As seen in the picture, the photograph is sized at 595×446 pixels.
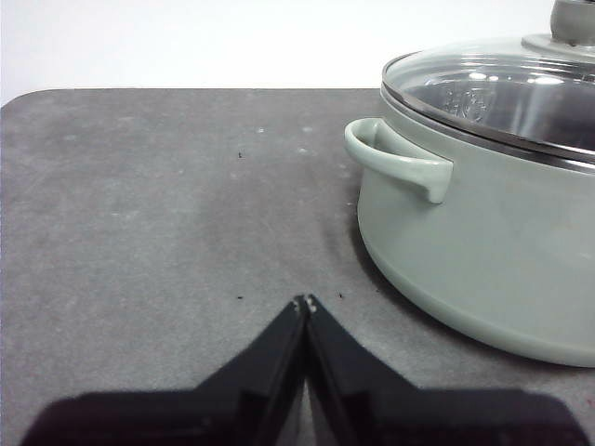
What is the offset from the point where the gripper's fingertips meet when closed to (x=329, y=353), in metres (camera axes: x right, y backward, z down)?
(0.006, 0.041, 0.002)

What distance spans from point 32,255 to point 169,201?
122 millimetres

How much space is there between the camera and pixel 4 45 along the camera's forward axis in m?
0.654

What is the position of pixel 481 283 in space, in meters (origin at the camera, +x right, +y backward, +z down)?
(0.096, -0.231, 0.033)

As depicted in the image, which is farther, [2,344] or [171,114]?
[171,114]

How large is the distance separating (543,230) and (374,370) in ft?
0.506

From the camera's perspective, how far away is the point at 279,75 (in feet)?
2.440

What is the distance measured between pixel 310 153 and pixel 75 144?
0.285 metres

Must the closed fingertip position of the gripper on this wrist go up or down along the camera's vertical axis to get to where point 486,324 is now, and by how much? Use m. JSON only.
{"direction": "down", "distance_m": 0.031}

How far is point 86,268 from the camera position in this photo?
323 millimetres

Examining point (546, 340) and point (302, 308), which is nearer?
point (302, 308)

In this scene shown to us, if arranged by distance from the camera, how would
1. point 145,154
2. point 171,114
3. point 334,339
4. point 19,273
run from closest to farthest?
point 334,339
point 19,273
point 145,154
point 171,114

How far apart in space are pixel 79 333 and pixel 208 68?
0.560 metres

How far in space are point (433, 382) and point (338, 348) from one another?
18.0cm

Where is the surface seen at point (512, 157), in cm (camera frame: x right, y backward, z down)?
(9.6, -19.6, -3.1)

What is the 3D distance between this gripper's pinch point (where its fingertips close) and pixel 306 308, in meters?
0.014

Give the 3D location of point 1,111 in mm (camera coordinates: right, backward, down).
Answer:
(-437, -609, -161)

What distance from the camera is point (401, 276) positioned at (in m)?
0.275

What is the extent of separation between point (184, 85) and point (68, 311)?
537 millimetres

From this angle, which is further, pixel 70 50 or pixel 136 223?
pixel 70 50

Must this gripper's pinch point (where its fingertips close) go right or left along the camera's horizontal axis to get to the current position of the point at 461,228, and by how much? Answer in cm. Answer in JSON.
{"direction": "right", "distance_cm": 8.4}

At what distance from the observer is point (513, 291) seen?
223mm

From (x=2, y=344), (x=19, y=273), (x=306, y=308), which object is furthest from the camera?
(x=19, y=273)

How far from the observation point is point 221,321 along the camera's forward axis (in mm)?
282

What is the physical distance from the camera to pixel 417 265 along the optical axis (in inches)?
10.20

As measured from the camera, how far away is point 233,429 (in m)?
0.052

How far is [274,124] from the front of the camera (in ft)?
1.951
